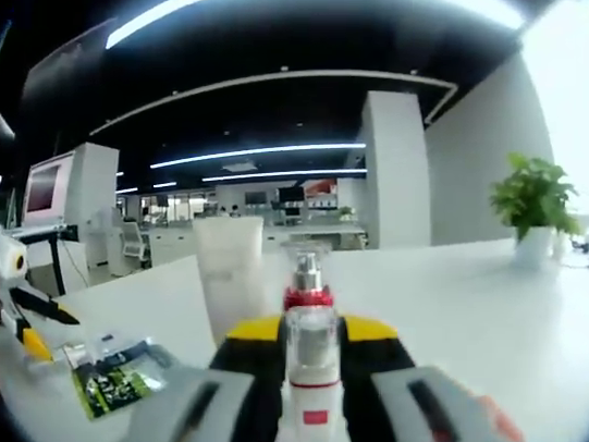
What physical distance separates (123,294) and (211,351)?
0.412m

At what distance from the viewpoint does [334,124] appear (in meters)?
3.690

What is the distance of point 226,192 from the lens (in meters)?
4.476

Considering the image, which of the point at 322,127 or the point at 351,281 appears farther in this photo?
the point at 322,127

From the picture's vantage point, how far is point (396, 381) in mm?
56

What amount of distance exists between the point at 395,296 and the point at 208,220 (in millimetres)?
460

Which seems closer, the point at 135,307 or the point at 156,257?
the point at 135,307

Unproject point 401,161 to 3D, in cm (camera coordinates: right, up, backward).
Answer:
(140.8, 79.2, -272.5)

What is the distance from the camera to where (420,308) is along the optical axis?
0.375 meters

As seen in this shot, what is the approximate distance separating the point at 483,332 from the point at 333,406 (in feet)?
0.941

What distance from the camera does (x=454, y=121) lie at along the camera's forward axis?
2424mm

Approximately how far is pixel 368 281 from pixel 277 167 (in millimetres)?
4159

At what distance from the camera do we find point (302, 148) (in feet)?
14.225

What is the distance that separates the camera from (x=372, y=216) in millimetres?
2931

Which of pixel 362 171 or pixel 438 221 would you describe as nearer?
pixel 438 221

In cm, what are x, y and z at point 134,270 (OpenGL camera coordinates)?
(-240.0, -73.7, -274.2)

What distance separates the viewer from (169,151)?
427.0 cm
